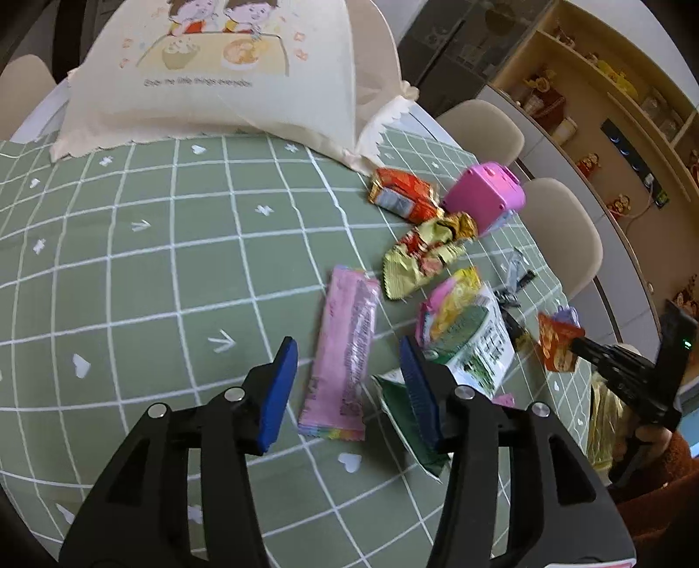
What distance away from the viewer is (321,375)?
0.514ft

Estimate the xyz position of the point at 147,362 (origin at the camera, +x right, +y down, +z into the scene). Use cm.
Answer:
(-11.3, 4.8, 11.6)

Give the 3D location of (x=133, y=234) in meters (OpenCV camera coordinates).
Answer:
(-0.152, -0.031, 0.145)

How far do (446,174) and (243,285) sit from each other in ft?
1.210

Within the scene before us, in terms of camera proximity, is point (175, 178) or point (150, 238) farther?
point (175, 178)

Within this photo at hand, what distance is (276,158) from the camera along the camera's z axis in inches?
9.50

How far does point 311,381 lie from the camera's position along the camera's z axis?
0.152 meters

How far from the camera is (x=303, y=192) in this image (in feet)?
0.759

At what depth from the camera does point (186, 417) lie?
66 millimetres

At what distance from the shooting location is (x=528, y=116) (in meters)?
0.836

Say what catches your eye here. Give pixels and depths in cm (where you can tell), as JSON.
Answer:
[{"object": "cream mesh food cover", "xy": [219, 74]}, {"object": "long pink wrapper", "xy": [350, 315], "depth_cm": 18.8}, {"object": "green checked tablecloth", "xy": [131, 262], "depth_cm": 13.6}, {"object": "yellow-red wrapper", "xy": [420, 258], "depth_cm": 21.6}, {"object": "orange wrapper", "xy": [402, 197], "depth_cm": 25.7}]

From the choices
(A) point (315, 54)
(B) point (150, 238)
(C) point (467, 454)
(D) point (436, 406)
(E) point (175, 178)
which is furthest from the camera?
(A) point (315, 54)

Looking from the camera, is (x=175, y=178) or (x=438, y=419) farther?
(x=175, y=178)

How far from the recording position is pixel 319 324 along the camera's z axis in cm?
17.5

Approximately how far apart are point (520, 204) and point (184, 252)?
367 mm

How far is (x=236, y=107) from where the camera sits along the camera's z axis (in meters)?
0.212

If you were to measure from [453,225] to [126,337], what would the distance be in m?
0.293

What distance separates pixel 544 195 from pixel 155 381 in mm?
1002
